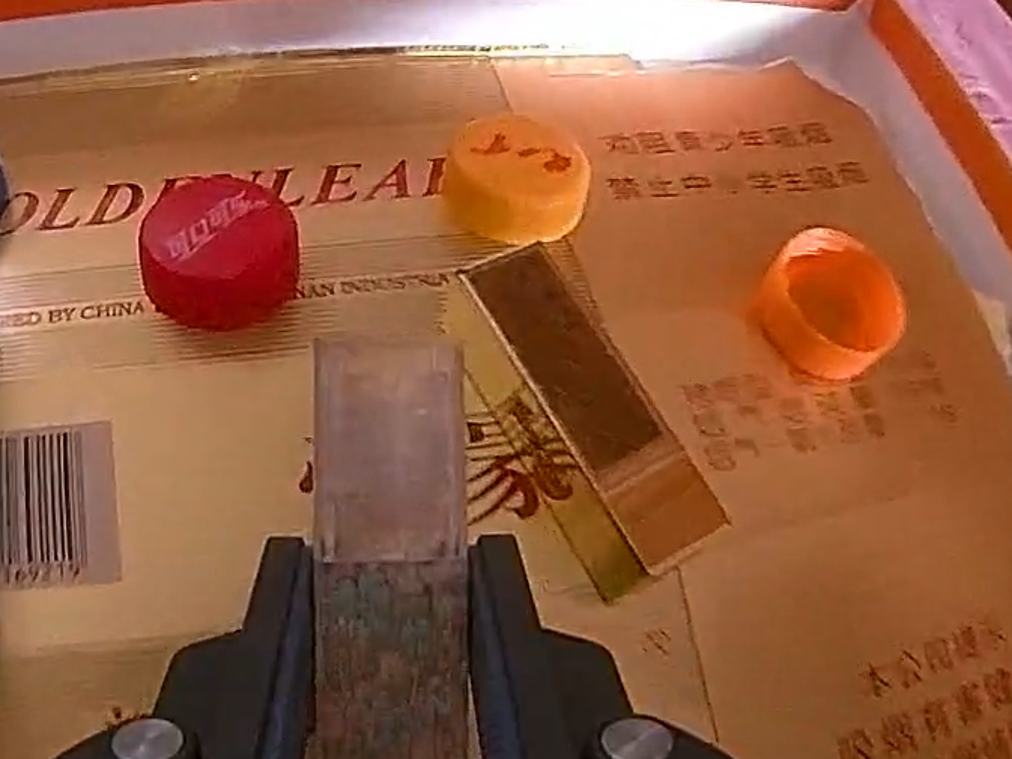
- If the centre marker had to be moved to sit on the red cap @ (217, 242), should the marker go left or right?
(A) right
(B) left
- (B)
- Moving rightward in the image from the orange cap @ (826, 302), is the gripper heading away from or toward the red cap @ (217, 242)?
(A) away from
(B) toward
- (A)
